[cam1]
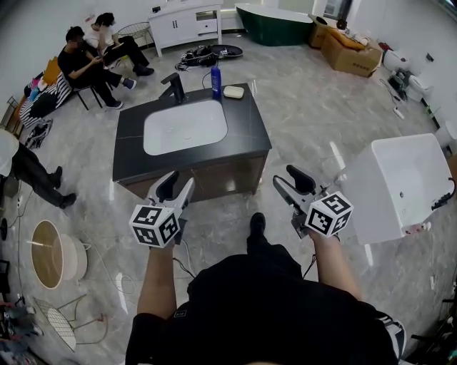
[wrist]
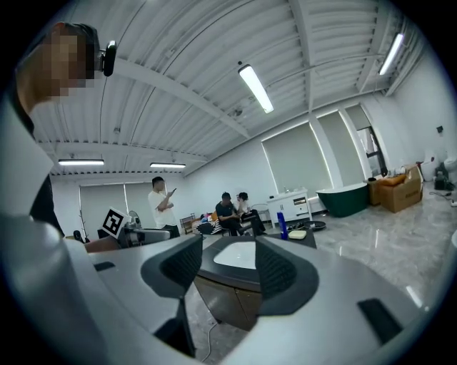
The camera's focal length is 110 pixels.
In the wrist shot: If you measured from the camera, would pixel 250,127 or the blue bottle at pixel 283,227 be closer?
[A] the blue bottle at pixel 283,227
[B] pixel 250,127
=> A
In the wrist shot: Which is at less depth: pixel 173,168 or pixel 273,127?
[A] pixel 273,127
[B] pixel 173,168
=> A
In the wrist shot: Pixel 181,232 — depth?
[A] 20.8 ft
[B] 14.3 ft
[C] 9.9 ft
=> B
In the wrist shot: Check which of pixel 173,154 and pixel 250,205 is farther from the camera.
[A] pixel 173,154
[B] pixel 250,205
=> B
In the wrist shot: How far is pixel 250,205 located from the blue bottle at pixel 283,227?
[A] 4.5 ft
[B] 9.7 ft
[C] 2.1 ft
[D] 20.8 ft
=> B
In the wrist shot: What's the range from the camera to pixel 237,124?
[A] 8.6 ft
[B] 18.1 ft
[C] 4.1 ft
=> A
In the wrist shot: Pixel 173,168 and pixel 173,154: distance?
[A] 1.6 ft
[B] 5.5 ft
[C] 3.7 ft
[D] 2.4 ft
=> B
